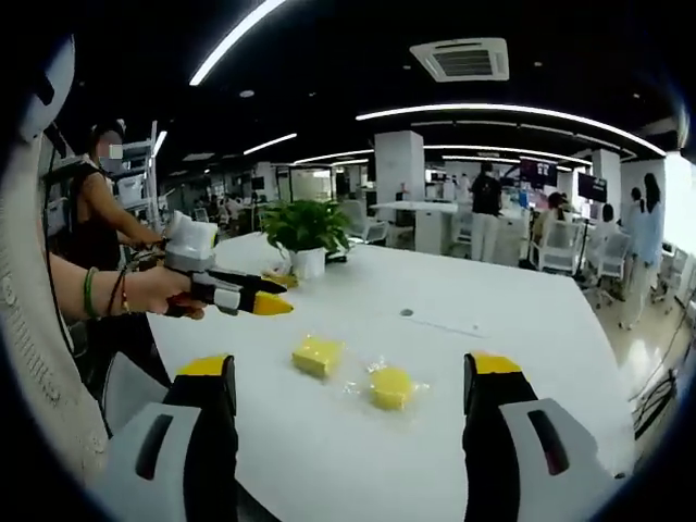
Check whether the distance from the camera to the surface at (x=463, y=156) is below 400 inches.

yes

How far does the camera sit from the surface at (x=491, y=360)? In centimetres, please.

8.9

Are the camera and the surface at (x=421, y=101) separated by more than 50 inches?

yes

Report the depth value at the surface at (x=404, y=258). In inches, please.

44.5

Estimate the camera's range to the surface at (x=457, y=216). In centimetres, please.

302.5

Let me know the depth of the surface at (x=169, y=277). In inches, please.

9.2

